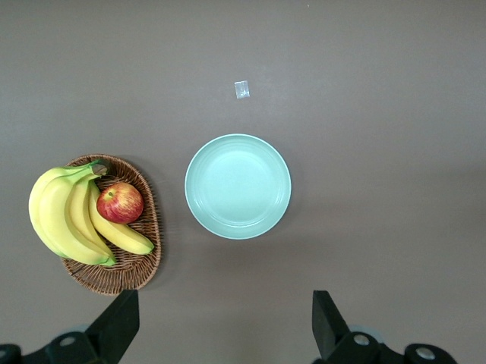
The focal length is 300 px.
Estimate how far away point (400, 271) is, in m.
0.579
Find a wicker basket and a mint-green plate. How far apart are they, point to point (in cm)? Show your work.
Wicker basket: at (132, 272), depth ≈ 59.4 cm
Mint-green plate: at (238, 186), depth ≈ 56.5 cm
Gap in the image plane ≈ 27.9 cm
Depth gap = 59.4 - 56.5 = 2.9 cm
Straight-line distance = sqrt(gap in the image plane^2 + depth gap^2) = sqrt(27.9^2 + 2.9^2) = 28.1 cm
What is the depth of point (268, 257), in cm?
58.8
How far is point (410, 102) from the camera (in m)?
0.535
